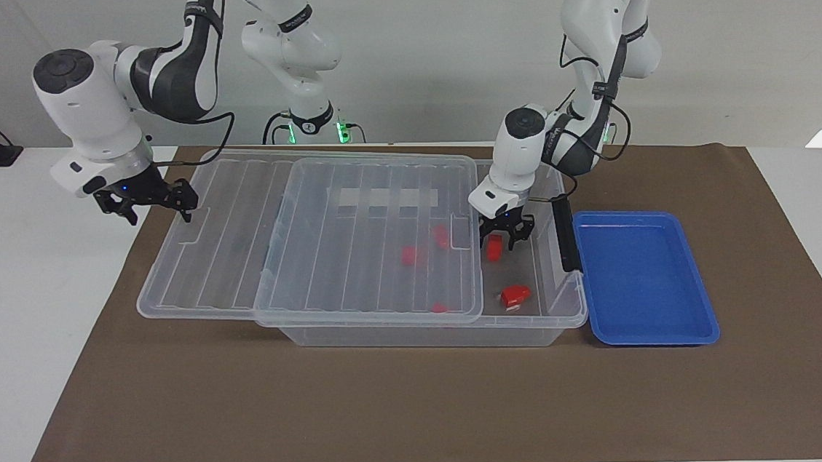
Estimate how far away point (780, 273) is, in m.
1.030
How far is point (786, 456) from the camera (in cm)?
80.7
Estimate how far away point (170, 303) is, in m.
0.753
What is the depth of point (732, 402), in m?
0.856
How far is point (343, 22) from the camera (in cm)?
159.2
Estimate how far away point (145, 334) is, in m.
0.910
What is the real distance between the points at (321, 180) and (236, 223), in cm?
18.4
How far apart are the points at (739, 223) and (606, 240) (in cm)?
35.3
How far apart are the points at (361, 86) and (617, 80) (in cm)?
125.9
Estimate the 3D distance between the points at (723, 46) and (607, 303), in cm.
136.4
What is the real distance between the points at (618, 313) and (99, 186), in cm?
95.9
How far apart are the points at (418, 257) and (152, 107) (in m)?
0.475
